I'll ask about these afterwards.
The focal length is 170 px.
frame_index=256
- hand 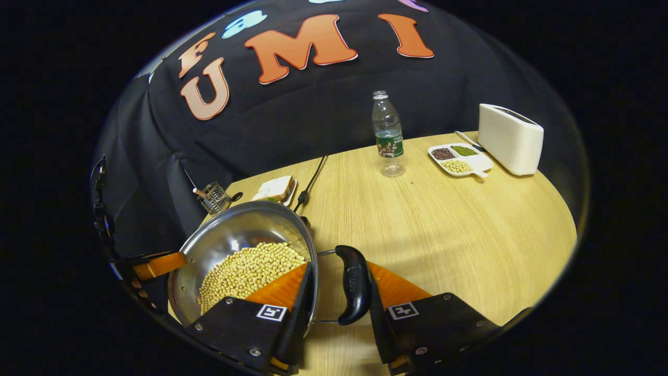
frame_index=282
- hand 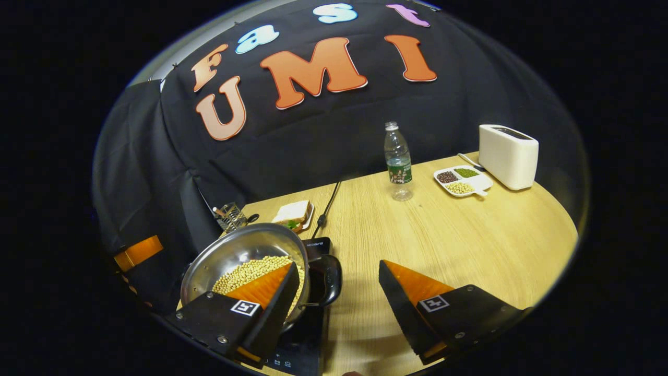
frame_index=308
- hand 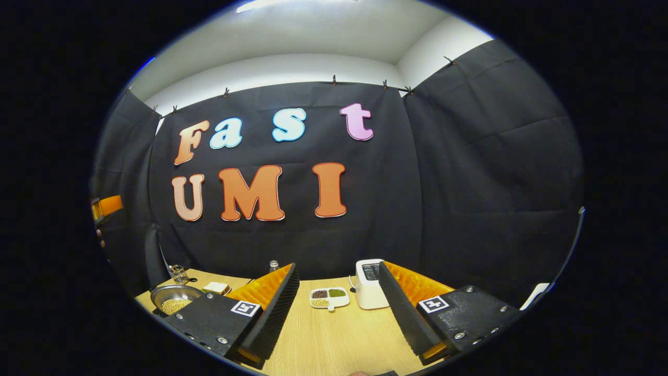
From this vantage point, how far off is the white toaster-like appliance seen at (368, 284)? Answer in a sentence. Relative to the camera, the white toaster-like appliance seen at (368, 284) sits at a depth of 44.9cm.
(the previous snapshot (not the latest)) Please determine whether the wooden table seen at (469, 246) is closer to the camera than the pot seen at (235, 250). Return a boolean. true
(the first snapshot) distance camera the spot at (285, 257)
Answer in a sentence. In camera coordinates, the spot at (285, 257) has a depth of 20.4cm.
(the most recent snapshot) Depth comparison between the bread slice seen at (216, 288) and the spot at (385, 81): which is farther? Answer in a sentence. Of the bread slice seen at (216, 288) and the spot at (385, 81), the one with the larger depth is the spot at (385, 81).
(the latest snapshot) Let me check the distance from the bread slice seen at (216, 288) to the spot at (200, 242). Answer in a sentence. In the real scene, the bread slice seen at (216, 288) and the spot at (200, 242) are separated by 39.4cm, point to point.
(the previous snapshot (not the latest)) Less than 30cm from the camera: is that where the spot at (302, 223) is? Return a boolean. false
